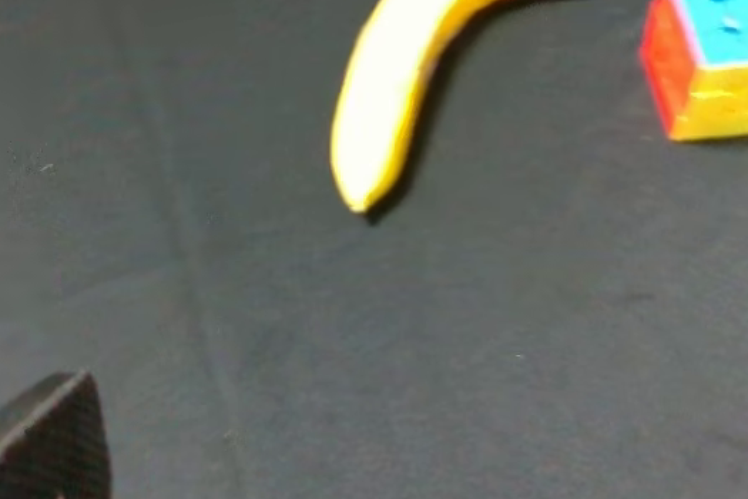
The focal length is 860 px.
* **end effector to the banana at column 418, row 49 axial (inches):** 11.7
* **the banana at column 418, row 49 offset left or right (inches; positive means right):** -0.2
